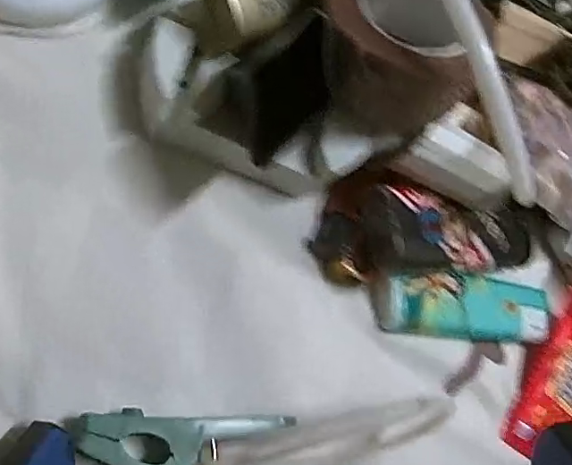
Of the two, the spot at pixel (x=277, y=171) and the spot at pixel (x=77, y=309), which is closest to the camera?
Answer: the spot at pixel (x=77, y=309)
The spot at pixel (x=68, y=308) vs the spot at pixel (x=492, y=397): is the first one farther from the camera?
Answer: no
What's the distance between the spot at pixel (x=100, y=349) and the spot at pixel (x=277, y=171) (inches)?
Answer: 2.4 inches
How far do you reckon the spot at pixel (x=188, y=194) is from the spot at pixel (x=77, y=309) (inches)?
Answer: 1.6 inches
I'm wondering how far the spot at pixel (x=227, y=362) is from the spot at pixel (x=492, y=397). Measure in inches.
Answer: 3.8 inches
